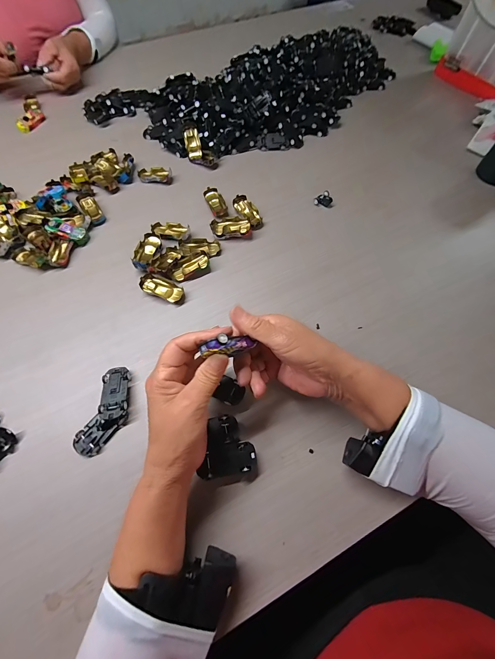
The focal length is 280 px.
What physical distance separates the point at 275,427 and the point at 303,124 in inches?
23.36

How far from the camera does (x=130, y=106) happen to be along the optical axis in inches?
24.27

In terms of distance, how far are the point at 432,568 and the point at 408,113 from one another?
87.9cm

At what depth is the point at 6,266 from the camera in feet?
1.423

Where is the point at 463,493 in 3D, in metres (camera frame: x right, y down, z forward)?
(0.199, 0.151, 0.255)

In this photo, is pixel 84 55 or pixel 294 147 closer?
pixel 294 147

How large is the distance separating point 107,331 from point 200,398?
220 mm

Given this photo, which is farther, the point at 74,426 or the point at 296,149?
the point at 296,149

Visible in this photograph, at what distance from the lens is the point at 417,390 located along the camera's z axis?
0.908 feet

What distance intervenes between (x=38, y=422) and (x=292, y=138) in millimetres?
644

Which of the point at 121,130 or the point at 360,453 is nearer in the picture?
the point at 360,453

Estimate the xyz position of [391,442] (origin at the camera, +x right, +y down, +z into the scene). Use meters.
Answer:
(0.137, 0.108, 0.264)

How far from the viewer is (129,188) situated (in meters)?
0.514

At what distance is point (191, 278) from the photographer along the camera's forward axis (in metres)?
0.422

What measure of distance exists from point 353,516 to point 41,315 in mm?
477

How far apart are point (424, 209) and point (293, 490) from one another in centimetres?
50.9

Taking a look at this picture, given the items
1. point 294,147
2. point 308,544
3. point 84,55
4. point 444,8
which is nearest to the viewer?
point 308,544

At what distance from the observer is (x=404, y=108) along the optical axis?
0.655 metres

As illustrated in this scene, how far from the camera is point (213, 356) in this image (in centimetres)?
25.7

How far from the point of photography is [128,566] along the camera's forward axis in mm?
217

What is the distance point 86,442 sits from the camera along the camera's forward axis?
318 mm

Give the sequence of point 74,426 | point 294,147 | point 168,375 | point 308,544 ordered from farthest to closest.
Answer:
point 294,147, point 74,426, point 308,544, point 168,375

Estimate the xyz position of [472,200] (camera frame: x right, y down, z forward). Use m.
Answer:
(0.399, -0.229, 0.492)
